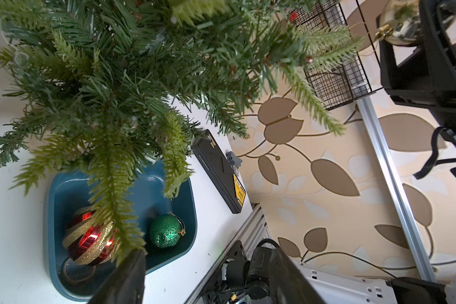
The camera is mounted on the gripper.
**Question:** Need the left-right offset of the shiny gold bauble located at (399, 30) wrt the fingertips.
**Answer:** Right 197 millimetres

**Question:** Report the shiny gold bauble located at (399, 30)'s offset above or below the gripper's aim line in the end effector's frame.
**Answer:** Up 88 millimetres

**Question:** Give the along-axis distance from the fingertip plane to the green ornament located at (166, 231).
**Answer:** About 198 millimetres

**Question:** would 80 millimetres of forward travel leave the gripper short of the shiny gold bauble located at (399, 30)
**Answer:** Yes

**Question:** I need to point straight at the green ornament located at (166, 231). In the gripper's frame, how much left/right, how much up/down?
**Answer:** Left 73 millimetres and down 209 millimetres

